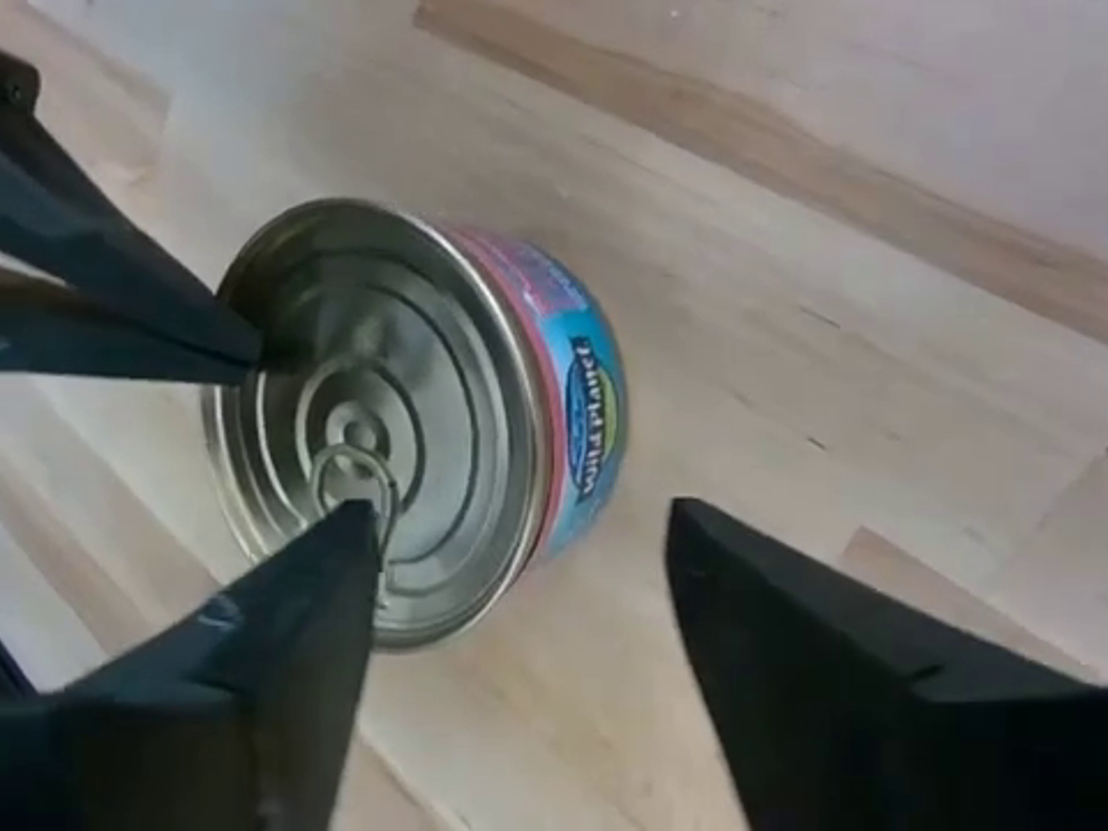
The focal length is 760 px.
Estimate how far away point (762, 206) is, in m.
0.134
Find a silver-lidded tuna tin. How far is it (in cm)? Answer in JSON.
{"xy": [432, 405], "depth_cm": 13.6}
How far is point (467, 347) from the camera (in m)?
0.130
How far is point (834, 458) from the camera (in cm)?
13.4
